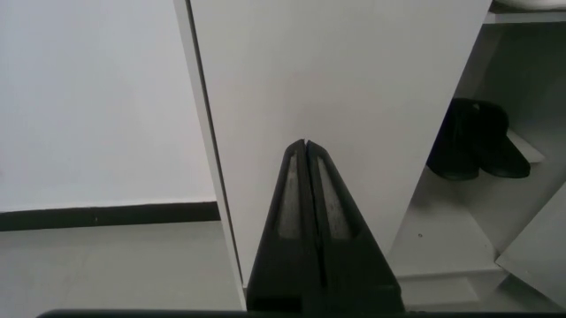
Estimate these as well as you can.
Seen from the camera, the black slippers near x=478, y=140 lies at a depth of 386 mm.
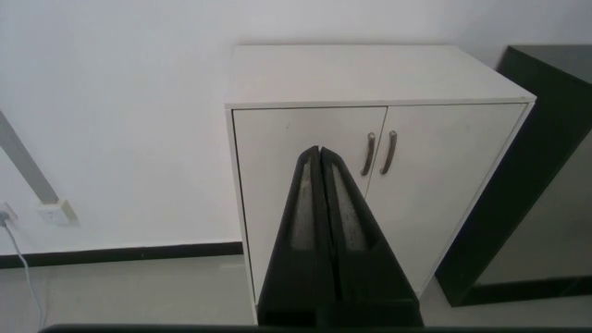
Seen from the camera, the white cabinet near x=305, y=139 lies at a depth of 418 mm.
